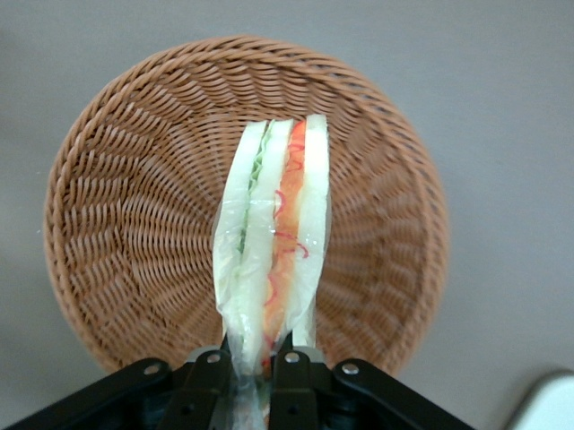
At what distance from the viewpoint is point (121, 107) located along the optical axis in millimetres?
238

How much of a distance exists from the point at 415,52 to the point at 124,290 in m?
0.309

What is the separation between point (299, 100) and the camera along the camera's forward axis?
0.254m

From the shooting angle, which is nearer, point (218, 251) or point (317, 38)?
point (218, 251)

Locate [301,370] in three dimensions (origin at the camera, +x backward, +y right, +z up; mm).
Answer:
(-110, 4, -48)

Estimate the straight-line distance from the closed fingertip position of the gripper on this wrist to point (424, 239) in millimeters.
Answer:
136

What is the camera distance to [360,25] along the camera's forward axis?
10.57 inches

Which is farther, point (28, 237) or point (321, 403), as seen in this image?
point (28, 237)

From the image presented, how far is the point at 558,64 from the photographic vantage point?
0.267 meters

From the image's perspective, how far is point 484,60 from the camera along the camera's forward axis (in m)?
0.269

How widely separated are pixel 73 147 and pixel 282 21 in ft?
0.594

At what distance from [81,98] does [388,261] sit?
28.7 cm

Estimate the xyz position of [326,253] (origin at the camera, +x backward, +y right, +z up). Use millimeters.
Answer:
(-287, 31, -28)

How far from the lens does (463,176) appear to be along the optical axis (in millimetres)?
285

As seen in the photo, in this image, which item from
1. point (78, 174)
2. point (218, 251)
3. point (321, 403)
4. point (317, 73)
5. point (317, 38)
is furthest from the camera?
point (317, 38)

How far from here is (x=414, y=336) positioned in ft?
0.815

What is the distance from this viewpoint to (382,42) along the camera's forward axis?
0.886ft

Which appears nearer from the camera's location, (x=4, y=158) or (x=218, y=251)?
(x=218, y=251)

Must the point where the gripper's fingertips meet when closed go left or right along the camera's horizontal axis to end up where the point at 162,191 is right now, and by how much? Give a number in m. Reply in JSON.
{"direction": "left", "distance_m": 0.092}

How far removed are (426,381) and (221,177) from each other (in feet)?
0.858

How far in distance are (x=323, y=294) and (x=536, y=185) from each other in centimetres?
19.7

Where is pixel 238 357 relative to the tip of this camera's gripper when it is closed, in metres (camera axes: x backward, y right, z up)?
(0.036, -0.007, 0.002)

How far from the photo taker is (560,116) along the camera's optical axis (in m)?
0.274

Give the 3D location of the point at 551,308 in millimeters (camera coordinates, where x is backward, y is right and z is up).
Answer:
(-302, 229, -78)

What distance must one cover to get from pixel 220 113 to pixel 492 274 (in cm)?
26.6

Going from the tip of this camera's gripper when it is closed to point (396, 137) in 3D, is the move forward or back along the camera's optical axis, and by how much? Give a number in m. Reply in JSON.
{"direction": "forward", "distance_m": 0.061}

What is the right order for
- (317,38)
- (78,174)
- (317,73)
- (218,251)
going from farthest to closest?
(317,38) > (78,174) > (317,73) > (218,251)
